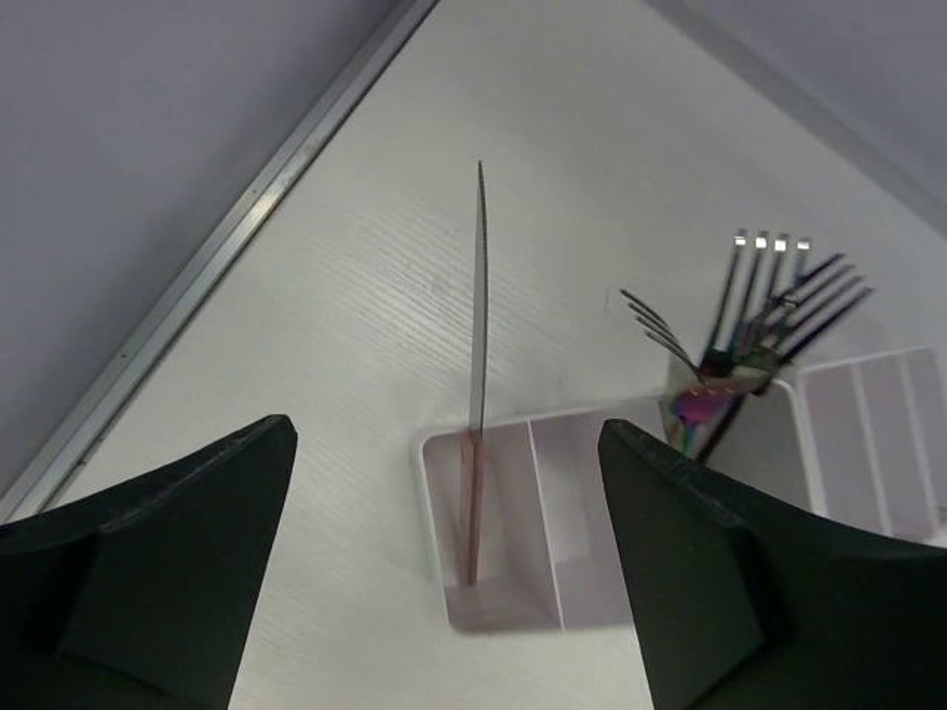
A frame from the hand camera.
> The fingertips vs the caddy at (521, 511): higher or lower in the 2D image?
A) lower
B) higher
B
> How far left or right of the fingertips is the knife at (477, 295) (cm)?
1.0 cm to the right
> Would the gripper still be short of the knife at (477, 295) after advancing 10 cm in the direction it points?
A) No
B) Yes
B
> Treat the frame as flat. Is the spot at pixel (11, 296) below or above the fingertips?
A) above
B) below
A
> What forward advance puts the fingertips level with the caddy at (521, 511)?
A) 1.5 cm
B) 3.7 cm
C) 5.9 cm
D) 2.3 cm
B
